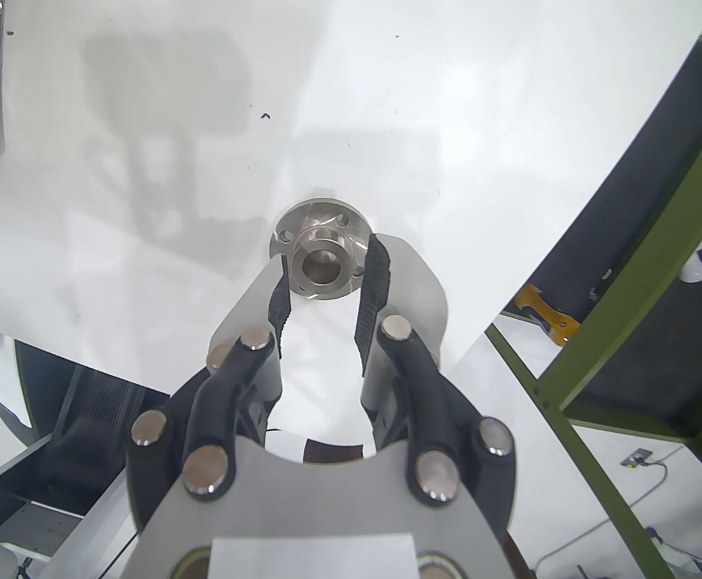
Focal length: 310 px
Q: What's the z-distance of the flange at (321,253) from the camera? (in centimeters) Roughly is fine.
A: 15
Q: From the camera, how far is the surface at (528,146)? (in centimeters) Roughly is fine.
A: 14
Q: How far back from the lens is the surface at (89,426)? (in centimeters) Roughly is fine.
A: 58
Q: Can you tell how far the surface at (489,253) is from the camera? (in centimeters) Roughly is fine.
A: 17
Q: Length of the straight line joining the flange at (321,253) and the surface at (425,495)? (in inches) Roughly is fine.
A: 4
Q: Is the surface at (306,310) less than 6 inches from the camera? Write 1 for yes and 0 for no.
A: 0
